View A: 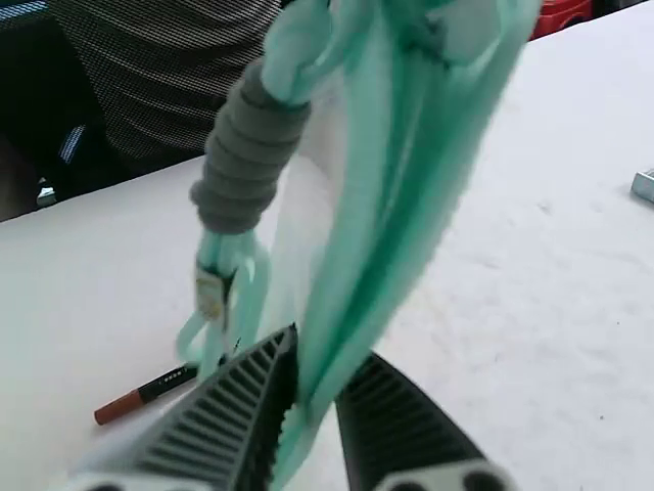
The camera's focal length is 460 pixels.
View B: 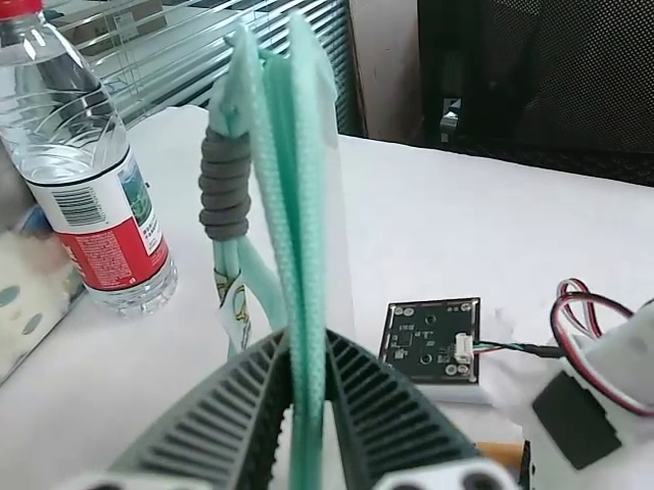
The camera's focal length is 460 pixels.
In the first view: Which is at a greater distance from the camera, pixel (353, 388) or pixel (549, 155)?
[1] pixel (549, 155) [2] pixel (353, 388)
1
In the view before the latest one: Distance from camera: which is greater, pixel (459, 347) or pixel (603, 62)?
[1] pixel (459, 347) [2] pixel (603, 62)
2
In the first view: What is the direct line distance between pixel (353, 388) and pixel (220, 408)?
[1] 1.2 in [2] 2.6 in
1
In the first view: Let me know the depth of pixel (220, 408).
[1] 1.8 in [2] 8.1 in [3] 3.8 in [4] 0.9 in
3
